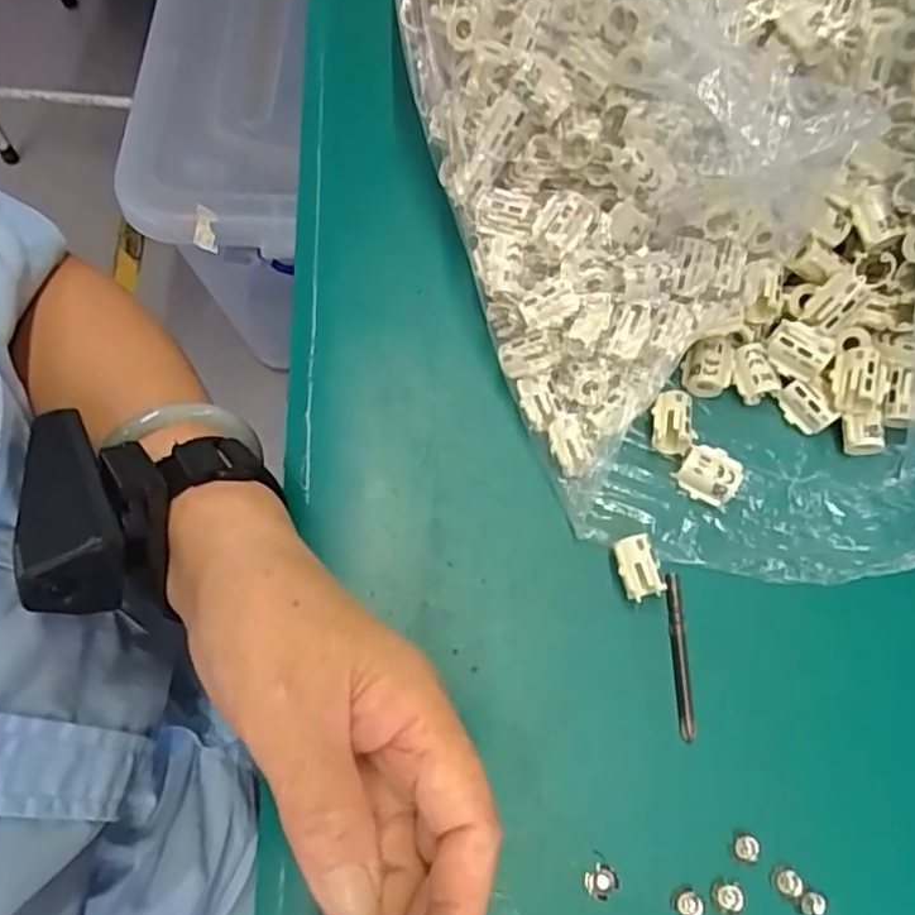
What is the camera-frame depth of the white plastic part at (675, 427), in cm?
27.7
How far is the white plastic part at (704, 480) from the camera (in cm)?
27.1
